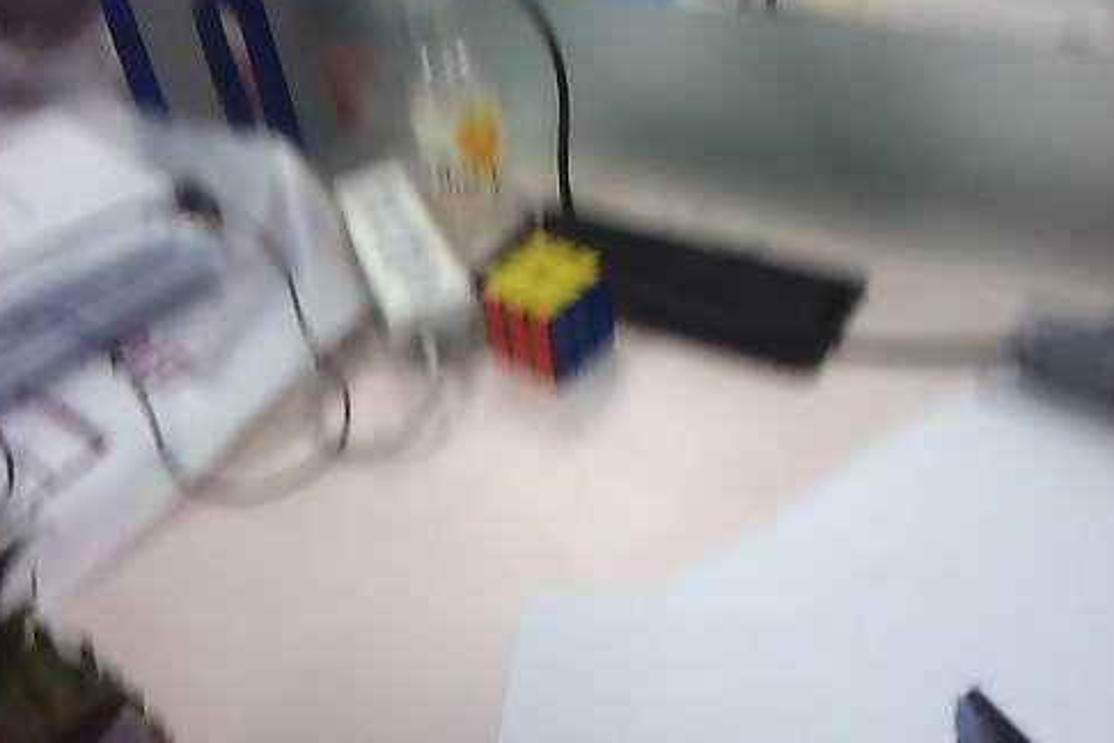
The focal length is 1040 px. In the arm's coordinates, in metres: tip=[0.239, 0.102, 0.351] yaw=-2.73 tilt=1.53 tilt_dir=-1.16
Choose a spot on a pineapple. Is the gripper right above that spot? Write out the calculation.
Pineapple: pixel (1, 709)
Where the gripper would land: below the image
Error right in the image ≈ -0.223 m
Error up in the image ≈ 0.149 m
Image right, in the arm's axes = (cos(yaw), sin(yaw)) = (cos(-2.73), sin(-2.73)) = (-0.916, -0.400)
Image up, in the arm's axes = (-sin(yaw), cos(yaw)) = (0.400, -0.916)
Move = error right × image right + error up × image up = -0.223 × (-0.916, -0.400) + 0.149 × (0.400, -0.916) = (0.264, -0.047) m
Target = tip + move = (0.239, 0.102) + (0.264, -0.047) = (0.503, 0.055) m
Length of the move = √(0.264² + (-0.047)²) = 0.268 m
Lined up (within 0.02 m)? 0.268 ≥ 0.02, so no
